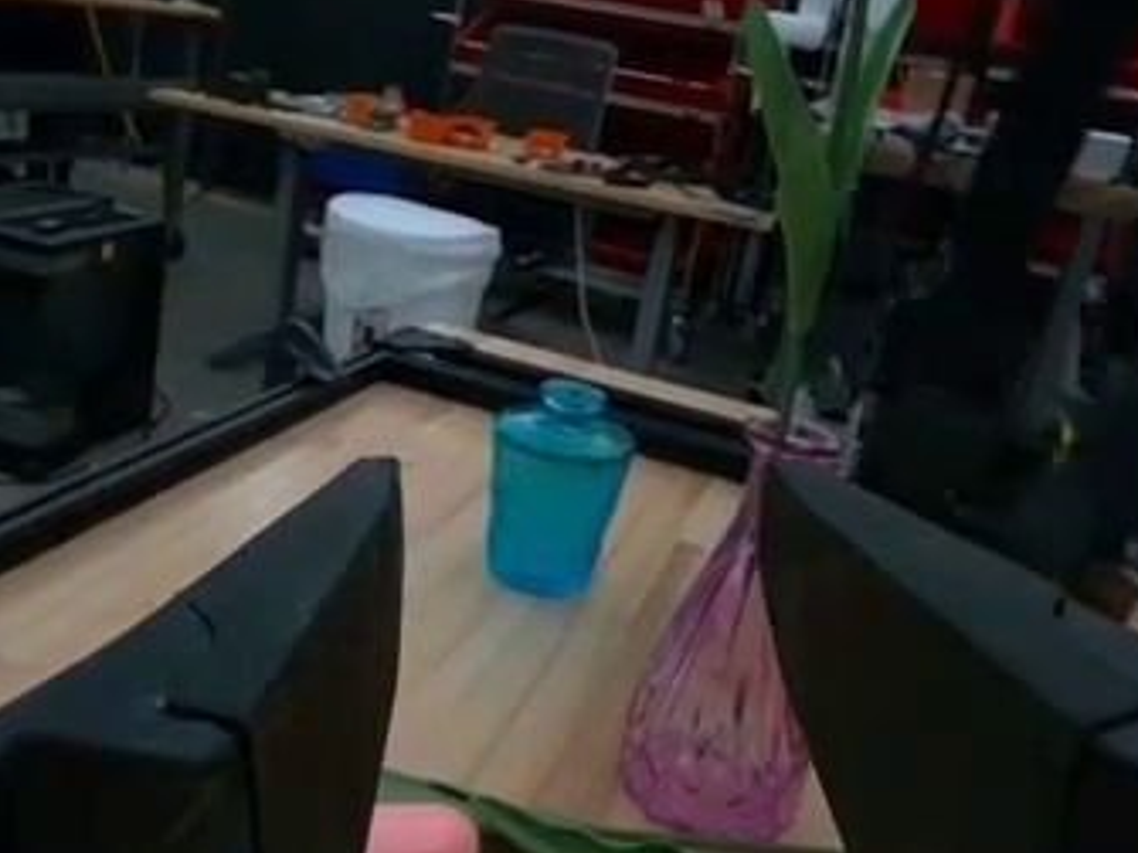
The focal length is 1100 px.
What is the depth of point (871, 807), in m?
0.082
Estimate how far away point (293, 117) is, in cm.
306.4
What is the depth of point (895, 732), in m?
0.078
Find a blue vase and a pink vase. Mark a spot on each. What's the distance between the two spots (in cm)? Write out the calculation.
Blue vase: pixel (562, 463), depth ≈ 51.7 cm
Pink vase: pixel (711, 756), depth ≈ 39.6 cm
Gap in the image plane ≈ 10.1 cm
Depth gap = 51.7 − 39.6 = 12.1 cm
Distance = √(gap in the image plane² + depth gap²) = √(10.1² + 12.1²) = 15.8 cm
